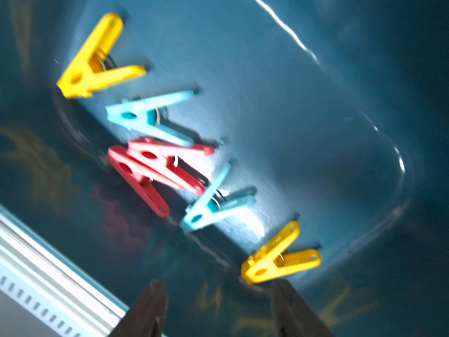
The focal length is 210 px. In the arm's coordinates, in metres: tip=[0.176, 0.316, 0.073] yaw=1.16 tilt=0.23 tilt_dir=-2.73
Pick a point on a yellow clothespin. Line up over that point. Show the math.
Yellow clothespin: pixel (86, 77)
Spot straight below the gripper: (230, 227)
Gap right in the image ≈ -0.088 m
Gap up in the image ≈ 0.095 m
Image right, in the arm's axes = (cos(yaw), sin(yaw)) = (cos(1.16), sin(1.16)) = (0.399, 0.917)
Image up, in the arm's axes = (-sin(yaw), cos(yaw)) = (-0.917, 0.399)
Move = gap right · image right + gap up · image up = -0.088 · (0.399, 0.917) + 0.095 · (-0.917, 0.399) = (-0.122, -0.043) m
Goal = tip + move = (0.176, 0.316) + (-0.122, -0.043) = (0.054, 0.273) m
Length of the move = √((-0.122)² + (-0.043)²) = 0.129 m
Already lined up (within 0.02 m)? 0.129 ≥ 0.02, so no
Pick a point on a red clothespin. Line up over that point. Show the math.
Red clothespin: pixel (155, 153)
Spot straight below the gripper: (230, 227)
Gap right in the image ≈ -0.049 m
Gap up in the image ≈ 0.052 m
Image right, in the arm's axes = (cos(yaw), sin(yaw)) = (cos(1.16), sin(1.16)) = (0.399, 0.917)
Image up, in the arm's axes = (-sin(yaw), cos(yaw)) = (-0.917, 0.399)
Move = gap right · image right + gap up · image up = -0.049 · (0.399, 0.917) + 0.052 · (-0.917, 0.399) = (-0.067, -0.024) m
Goal = tip + move = (0.176, 0.316) + (-0.067, -0.024) = (0.109, 0.292) m
Length of the move = √((-0.067)² + (-0.024)²) = 0.071 m
Already lined up (within 0.02 m)? 0.071 ≥ 0.02, so no
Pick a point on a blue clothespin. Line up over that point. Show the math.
Blue clothespin: pixel (133, 113)
Spot straight below the gripper: (230, 227)
Gap right in the image ≈ -0.063 m
Gap up in the image ≈ 0.075 m
Image right, in the arm's axes = (cos(yaw), sin(yaw)) = (cos(1.16), sin(1.16)) = (0.399, 0.917)
Image up, in the arm's axes = (-sin(yaw), cos(yaw)) = (-0.917, 0.399)
Move = gap right · image right + gap up · image up = -0.063 · (0.399, 0.917) + 0.075 · (-0.917, 0.399) = (-0.094, -0.028) m
Goal = tip + move = (0.176, 0.316) + (-0.094, -0.028) = (0.082, 0.288) m
Length of the move = √((-0.094)² + (-0.028)²) = 0.098 m
Already lined up (within 0.02 m)? 0.098 ≥ 0.02, so no
